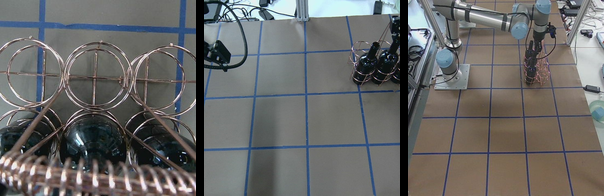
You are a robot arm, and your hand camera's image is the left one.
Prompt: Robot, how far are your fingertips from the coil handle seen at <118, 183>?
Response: 47 millimetres.

